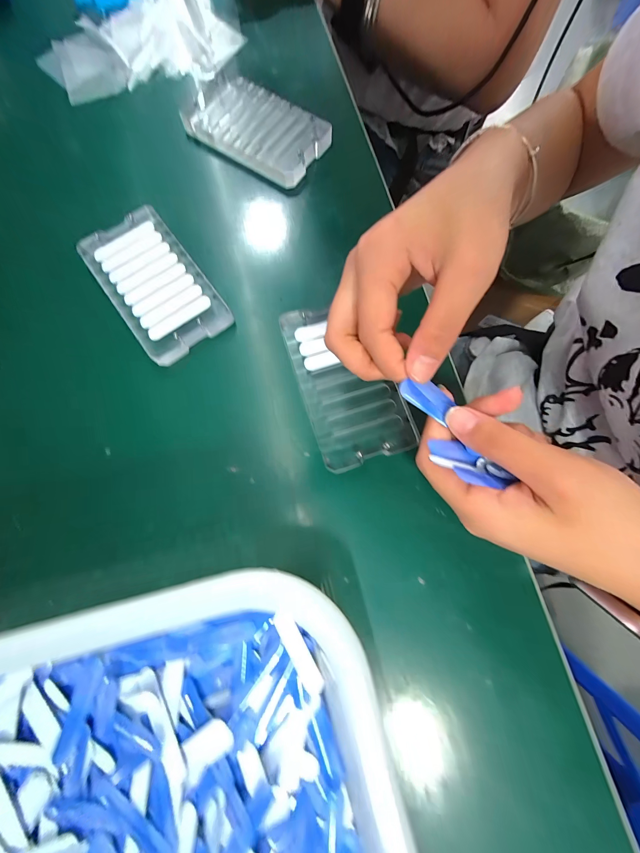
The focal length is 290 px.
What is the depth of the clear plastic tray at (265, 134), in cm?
25.6
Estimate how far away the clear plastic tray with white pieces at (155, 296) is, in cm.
22.7
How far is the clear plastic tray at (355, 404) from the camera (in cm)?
21.0
